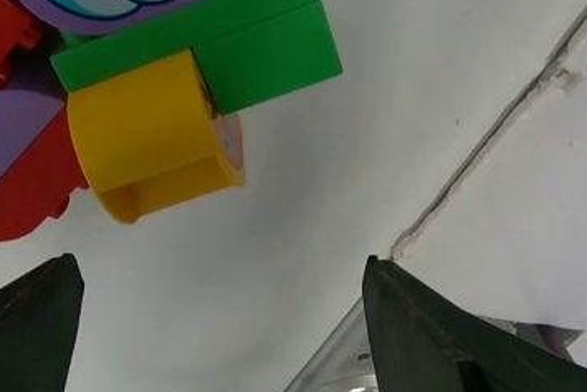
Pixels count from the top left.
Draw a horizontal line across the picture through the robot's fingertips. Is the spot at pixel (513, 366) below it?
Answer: Yes.
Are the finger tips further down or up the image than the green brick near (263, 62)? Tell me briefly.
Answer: In the image, the finger tips appear further down.
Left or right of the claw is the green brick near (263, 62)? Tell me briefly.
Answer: Confirmed: right.
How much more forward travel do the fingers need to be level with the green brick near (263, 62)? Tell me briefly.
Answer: Estimated 1.5 in.
